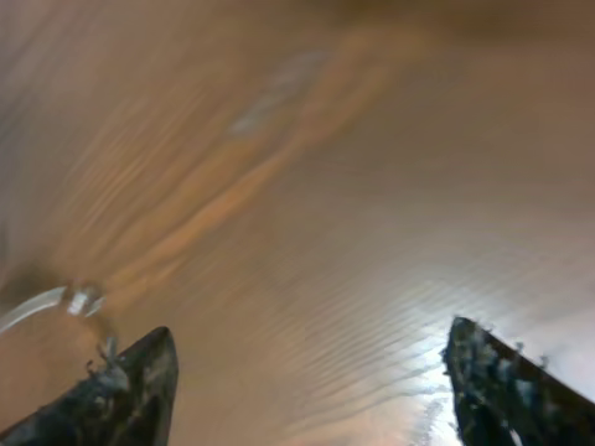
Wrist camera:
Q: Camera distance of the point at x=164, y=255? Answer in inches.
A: 12.9 in.
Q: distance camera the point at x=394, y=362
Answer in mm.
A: 267 mm.
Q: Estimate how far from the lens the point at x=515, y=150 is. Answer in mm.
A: 217 mm.
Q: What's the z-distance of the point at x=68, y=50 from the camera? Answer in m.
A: 0.327 m.
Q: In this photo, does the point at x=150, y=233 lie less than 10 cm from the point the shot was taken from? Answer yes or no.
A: No.
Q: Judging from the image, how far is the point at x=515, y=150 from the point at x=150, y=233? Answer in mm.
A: 268 mm.
